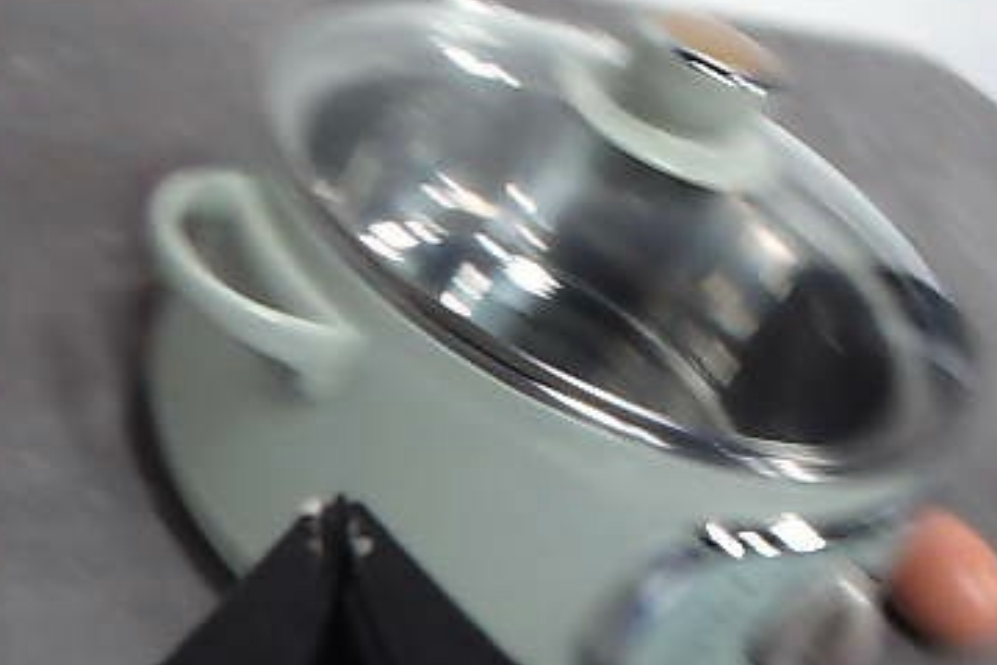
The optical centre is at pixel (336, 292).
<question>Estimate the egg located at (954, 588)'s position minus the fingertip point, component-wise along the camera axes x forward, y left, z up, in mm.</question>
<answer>(349, -235, -86)</answer>
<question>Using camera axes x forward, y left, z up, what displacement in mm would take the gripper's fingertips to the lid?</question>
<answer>(335, -168, 18)</answer>
